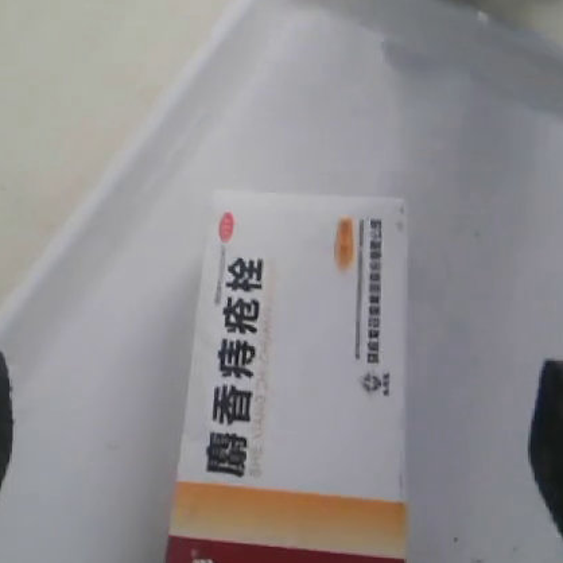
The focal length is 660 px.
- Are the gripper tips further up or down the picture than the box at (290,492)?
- up
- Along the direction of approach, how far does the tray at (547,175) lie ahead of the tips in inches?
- 4.8 inches
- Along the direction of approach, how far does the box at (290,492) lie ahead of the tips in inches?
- 1.1 inches
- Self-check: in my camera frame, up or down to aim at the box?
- down
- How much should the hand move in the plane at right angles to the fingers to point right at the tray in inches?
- right: 3.7 inches / up: 0.3 inches
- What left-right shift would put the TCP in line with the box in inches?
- right: 0.1 inches
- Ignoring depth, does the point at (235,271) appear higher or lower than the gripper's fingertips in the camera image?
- higher
